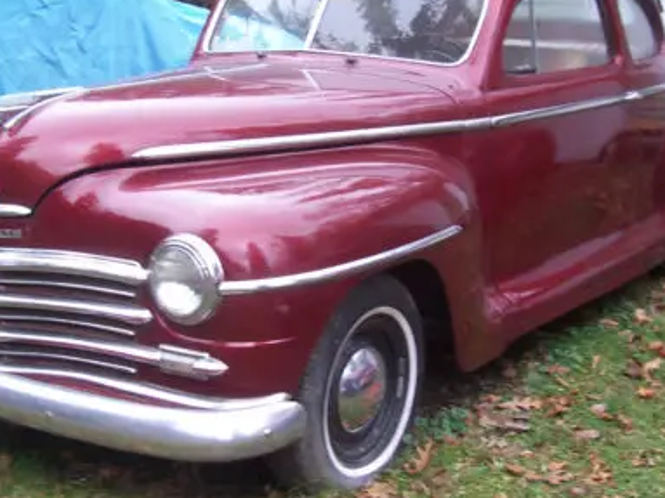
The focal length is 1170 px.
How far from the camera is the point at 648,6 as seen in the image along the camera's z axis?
633 centimetres

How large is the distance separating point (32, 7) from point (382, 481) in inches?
185

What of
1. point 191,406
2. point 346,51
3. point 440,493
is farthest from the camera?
point 346,51

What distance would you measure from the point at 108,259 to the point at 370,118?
117cm

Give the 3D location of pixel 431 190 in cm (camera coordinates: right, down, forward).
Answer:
(35, -21, 416)

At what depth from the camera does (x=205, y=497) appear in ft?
13.1

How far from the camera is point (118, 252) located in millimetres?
3548

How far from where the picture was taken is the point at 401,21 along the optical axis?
4.95m

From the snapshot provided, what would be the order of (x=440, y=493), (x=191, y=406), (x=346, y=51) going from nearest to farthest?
(x=191, y=406) < (x=440, y=493) < (x=346, y=51)

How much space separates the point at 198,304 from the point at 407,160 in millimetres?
1151

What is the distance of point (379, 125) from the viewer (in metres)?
4.24

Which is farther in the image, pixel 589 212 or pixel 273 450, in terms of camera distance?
pixel 589 212

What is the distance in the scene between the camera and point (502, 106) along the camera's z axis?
4.76 metres

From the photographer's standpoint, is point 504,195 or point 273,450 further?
point 504,195

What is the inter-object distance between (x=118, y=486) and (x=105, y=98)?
1.35m

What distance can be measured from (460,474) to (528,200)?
1.27m

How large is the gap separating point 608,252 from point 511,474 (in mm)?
1644

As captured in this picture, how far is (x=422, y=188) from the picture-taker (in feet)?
13.5

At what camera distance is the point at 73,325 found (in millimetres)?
3671

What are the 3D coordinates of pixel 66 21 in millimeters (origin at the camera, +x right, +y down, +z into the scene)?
(-1780, -1525, 7780)

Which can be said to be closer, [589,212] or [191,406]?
[191,406]

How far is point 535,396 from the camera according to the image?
4971mm

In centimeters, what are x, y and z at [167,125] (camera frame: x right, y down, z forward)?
(-54, -41, 384)
